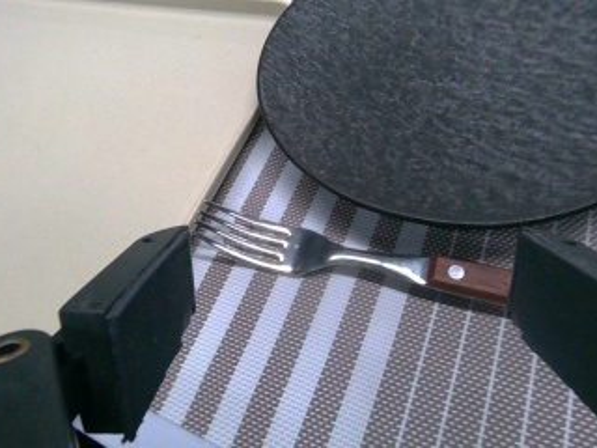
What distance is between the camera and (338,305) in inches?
6.85

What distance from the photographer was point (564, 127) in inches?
6.92

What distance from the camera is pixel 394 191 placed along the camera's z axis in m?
0.17

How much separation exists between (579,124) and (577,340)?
140 millimetres

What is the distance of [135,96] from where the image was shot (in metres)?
0.27

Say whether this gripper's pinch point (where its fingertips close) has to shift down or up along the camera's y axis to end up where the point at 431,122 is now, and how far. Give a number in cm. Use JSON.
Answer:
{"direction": "up", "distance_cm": 5.6}

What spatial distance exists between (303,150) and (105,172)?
0.401 ft

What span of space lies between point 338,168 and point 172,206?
3.63 inches

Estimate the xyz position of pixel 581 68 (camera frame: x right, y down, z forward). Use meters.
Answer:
(0.138, -0.076, 0.191)

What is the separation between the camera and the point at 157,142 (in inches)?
9.52

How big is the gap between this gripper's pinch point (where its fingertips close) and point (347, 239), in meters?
0.08

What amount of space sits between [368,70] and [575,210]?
126 millimetres

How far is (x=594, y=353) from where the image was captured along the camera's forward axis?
7.1cm

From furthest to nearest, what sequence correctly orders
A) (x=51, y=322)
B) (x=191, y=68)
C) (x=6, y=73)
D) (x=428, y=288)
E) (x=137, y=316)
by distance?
(x=6, y=73)
(x=191, y=68)
(x=51, y=322)
(x=428, y=288)
(x=137, y=316)

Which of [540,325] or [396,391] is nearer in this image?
[540,325]

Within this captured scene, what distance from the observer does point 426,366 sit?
0.508 ft

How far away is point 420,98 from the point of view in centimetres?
20.6

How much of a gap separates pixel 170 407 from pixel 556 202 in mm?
173

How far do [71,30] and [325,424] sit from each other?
1.104ft

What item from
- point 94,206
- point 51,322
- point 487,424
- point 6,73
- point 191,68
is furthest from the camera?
point 6,73

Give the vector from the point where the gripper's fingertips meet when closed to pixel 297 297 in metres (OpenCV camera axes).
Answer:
(-0.013, 0.026, 0.067)

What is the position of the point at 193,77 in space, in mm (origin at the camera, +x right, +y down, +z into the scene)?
(-68, -95, 265)

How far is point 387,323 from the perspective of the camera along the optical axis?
0.17m

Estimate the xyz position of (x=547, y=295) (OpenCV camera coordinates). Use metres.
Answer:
(0.052, 0.015, 0.082)

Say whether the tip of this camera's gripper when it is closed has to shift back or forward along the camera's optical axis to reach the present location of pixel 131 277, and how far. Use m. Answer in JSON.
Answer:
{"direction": "back", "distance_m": 0.038}

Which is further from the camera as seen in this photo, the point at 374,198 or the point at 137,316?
the point at 374,198

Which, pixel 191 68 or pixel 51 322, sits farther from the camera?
pixel 191 68
